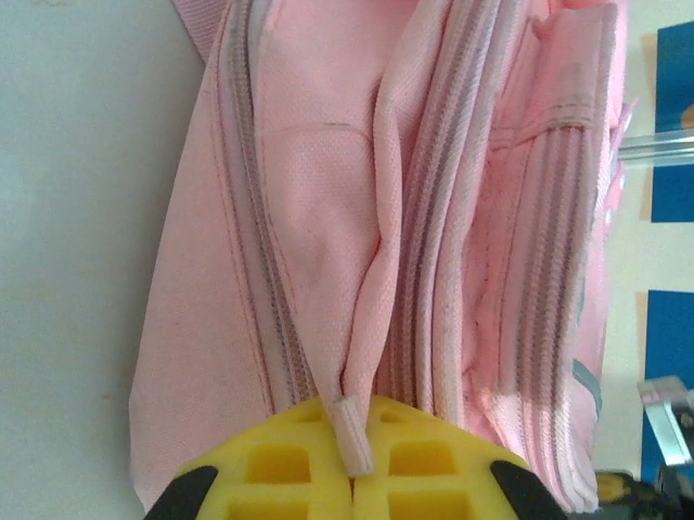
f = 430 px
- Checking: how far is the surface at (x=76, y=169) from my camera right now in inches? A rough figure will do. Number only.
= 5
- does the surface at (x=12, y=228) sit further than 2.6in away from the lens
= Yes.
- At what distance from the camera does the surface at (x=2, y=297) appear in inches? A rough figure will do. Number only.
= 4
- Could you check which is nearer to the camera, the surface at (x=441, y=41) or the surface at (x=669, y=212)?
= surface at (x=441, y=41)
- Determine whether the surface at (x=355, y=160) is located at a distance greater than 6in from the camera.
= No.
